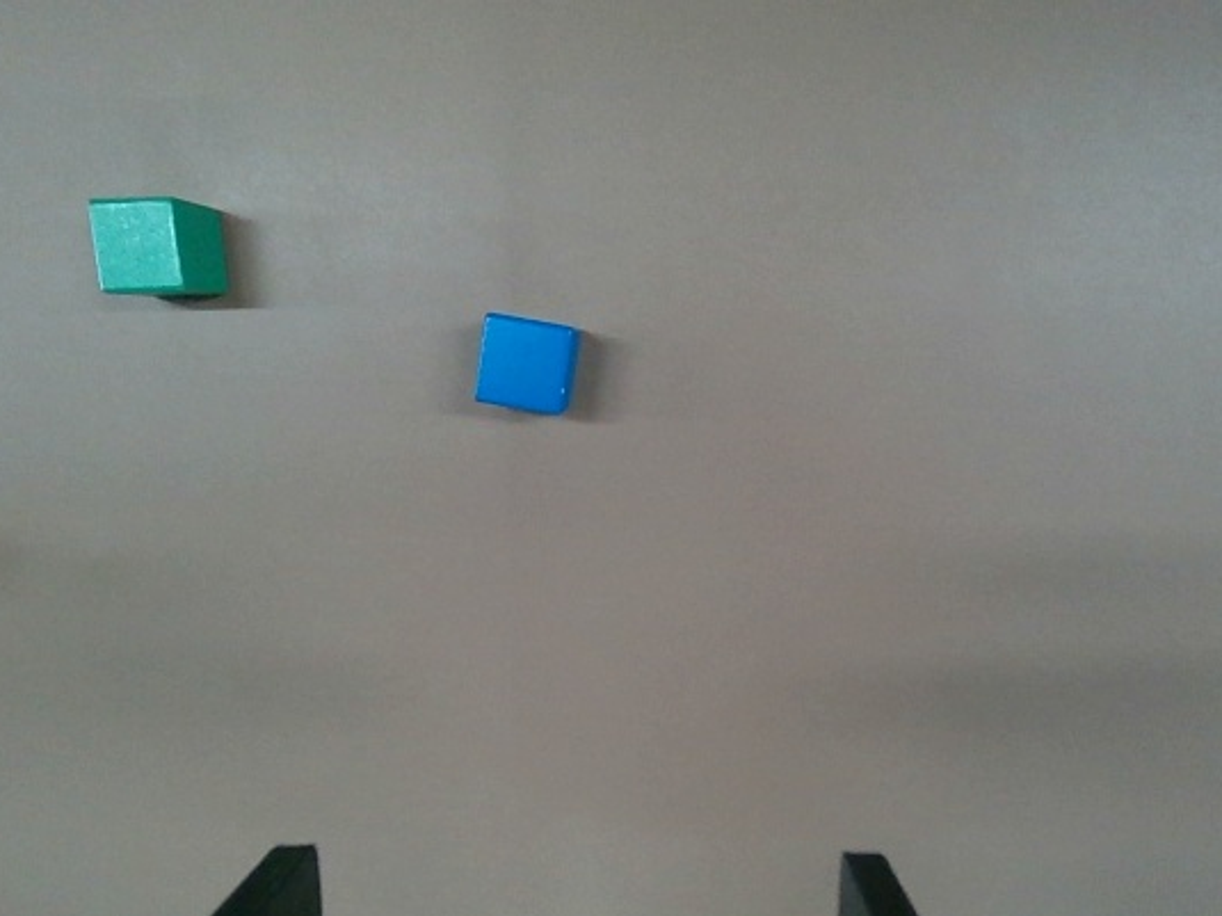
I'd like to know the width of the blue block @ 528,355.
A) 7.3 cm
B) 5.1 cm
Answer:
B) 5.1 cm
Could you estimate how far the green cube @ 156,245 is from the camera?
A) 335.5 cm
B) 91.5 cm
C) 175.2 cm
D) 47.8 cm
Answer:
D) 47.8 cm
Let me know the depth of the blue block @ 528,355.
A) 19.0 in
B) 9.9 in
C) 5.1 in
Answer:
A) 19.0 in
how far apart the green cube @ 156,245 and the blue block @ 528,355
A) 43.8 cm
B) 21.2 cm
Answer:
B) 21.2 cm
